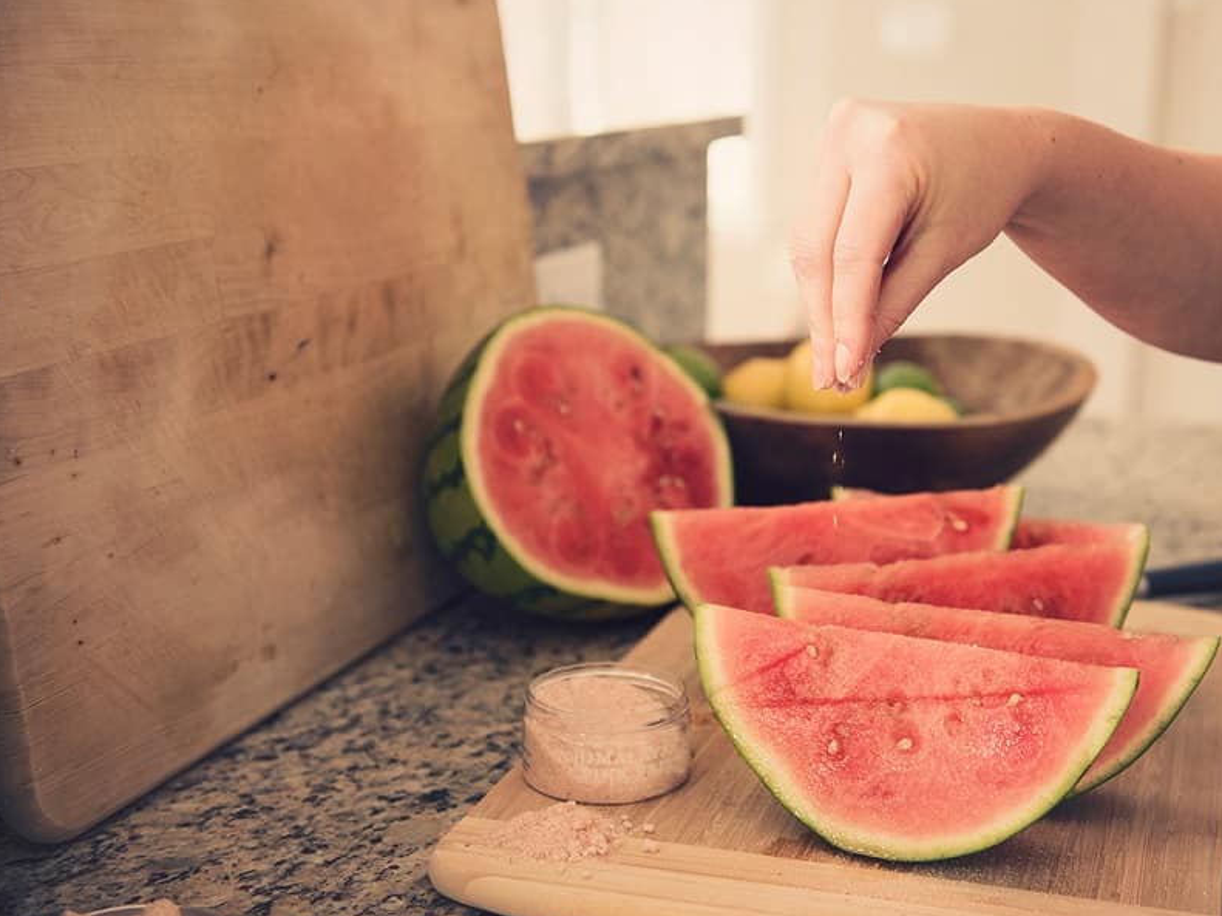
Question: open gripper how much for the jar of pink salt at (604,734)? (Unit: m) Leave out the unit.
Answer: 0.07

Question: Estimate how far from the lens the watermelon slice at (902,729) is. (Unit: m) Leave out the unit.
Answer: 1.13

Question: Please report the distance between the lens and the wooden bowl at (910,450). (Unit: m) Leave out the unit.
Answer: 1.45

Question: what is distance of the jar of pink salt at (604,734) to the camera
(Unit: m) Leave out the unit.
Answer: 1.12

